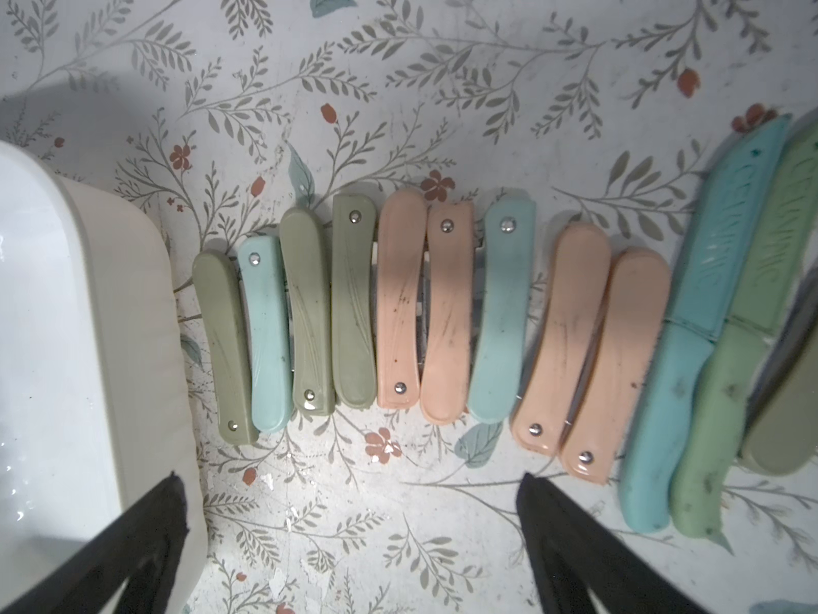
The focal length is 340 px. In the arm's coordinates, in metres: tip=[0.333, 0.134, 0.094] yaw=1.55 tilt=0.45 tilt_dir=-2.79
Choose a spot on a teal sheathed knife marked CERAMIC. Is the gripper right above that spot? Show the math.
Teal sheathed knife marked CERAMIC: at (723, 224)
Going straight down, the gripper lands at: (388, 403)
Error right in the image ≈ 0.139 m
Error up in the image ≈ 0.078 m
Image right, in the arm's axes = (cos(yaw), sin(yaw)) = (cos(1.55), sin(1.55)) = (0.021, 1.000)
Image up, in the arm's axes = (-sin(yaw), cos(yaw)) = (-1.000, 0.021)
Move = error right × image right + error up × image up = 0.139 × (0.021, 1.000) + 0.078 × (-1.000, 0.021) = (-0.075, 0.141) m
Target = tip + move = (0.333, 0.134) + (-0.075, 0.141) = (0.258, 0.275) m
Distance to move = √((-0.075)² + 0.141²) = 0.160 m
Lined up (within 0.02 m)? 0.160 ≥ 0.02, so no
